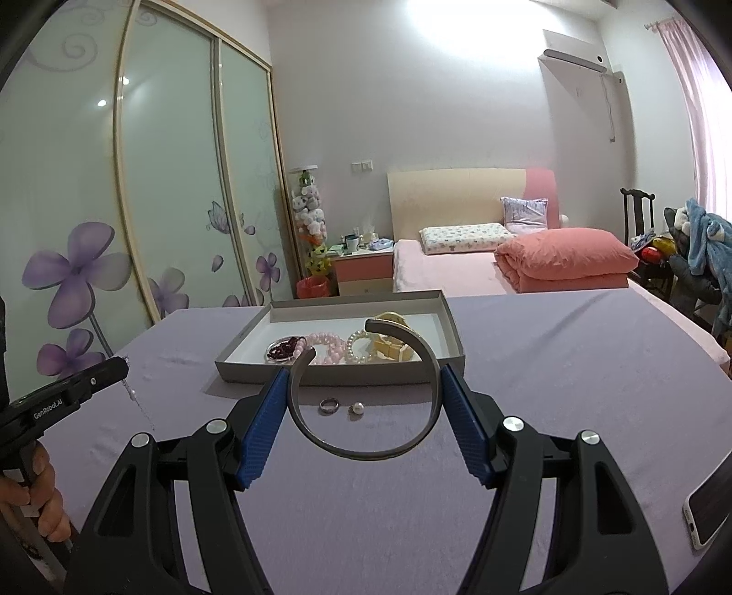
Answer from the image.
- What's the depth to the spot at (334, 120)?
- Around 201.0 cm.
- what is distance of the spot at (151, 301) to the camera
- Around 87.2 cm.
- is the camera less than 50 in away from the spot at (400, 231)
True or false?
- False.
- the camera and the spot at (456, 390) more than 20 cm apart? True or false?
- False.
